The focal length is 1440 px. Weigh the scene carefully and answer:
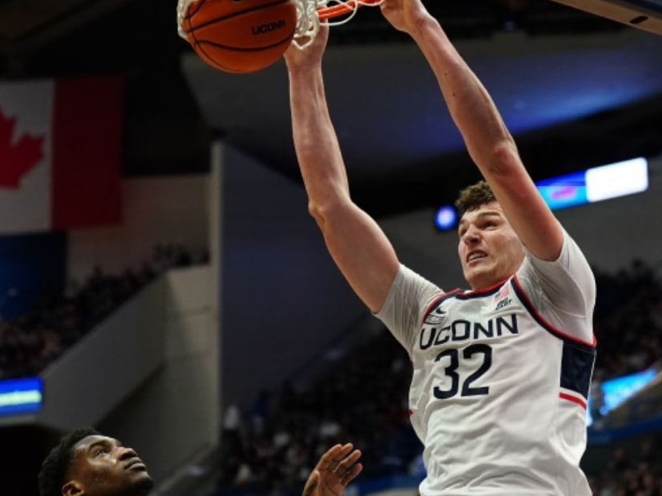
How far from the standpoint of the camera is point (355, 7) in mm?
4309

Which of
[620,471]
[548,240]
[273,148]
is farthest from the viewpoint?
[273,148]

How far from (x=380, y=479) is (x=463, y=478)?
50.2 ft

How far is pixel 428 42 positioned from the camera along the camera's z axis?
4.00 metres

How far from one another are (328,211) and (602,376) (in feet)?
51.8

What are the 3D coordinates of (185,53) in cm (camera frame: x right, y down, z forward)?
(-240, -321, 2370)

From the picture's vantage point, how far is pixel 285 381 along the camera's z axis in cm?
2478

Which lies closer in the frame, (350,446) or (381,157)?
(350,446)

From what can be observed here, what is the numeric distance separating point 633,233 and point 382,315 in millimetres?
20033

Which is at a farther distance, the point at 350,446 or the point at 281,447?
the point at 281,447

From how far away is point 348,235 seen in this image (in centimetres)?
419

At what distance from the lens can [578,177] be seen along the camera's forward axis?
24.1 meters

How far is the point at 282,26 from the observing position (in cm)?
415

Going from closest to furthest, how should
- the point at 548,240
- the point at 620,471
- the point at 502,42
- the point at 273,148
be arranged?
the point at 548,240, the point at 620,471, the point at 502,42, the point at 273,148

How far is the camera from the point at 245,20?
162 inches

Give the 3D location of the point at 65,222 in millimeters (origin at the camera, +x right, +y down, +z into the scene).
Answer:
(-4625, -445, 24959)

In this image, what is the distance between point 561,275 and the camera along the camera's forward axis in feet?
12.4

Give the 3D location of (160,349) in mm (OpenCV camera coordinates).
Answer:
(-2990, 1778, 25145)

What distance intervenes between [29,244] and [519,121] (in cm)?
909

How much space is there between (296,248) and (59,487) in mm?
21847

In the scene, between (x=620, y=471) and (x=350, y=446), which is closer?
(x=350, y=446)

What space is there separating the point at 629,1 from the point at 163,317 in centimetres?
2136

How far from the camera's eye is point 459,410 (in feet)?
12.7
